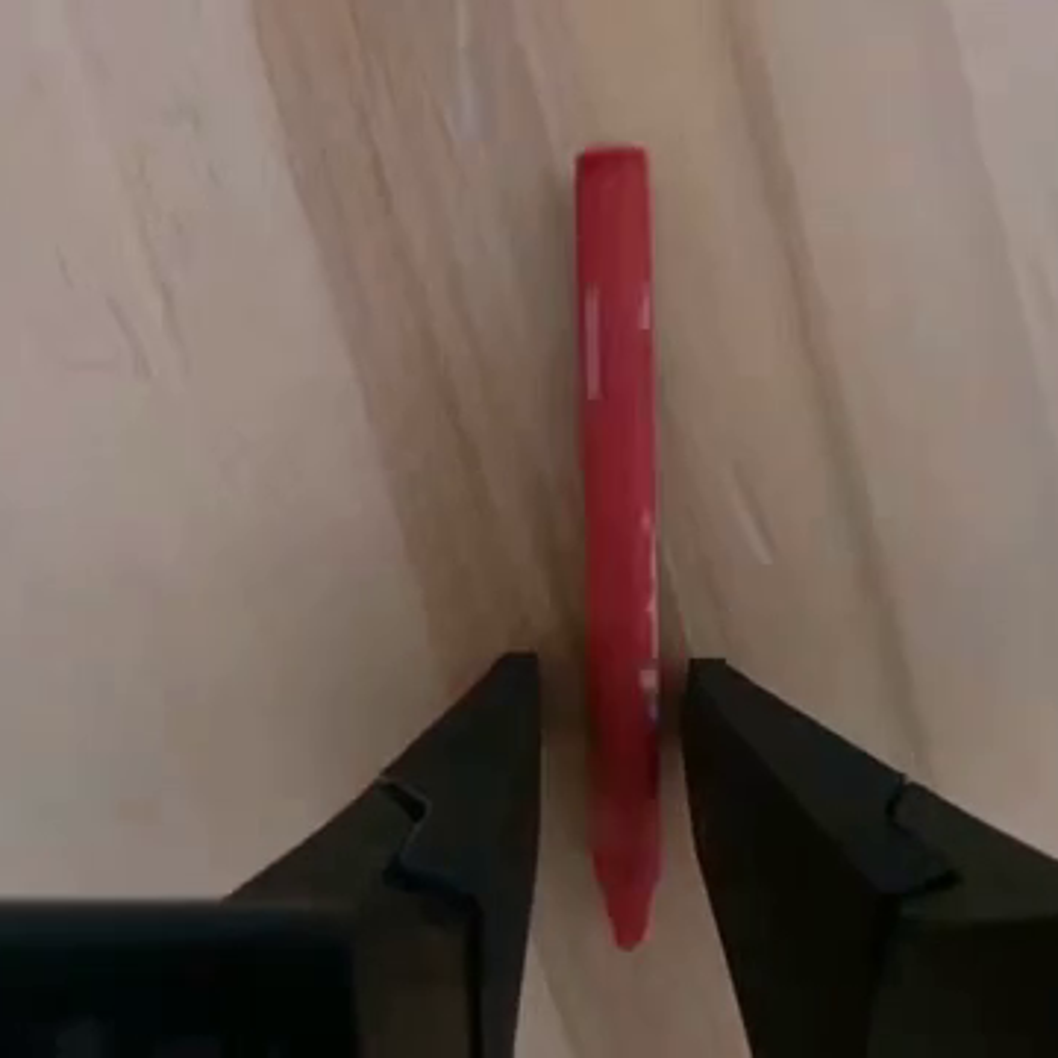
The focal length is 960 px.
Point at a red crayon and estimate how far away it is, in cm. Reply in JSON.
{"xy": [615, 501], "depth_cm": 9.6}
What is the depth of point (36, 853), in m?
0.105
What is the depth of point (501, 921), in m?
0.072
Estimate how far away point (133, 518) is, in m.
0.101
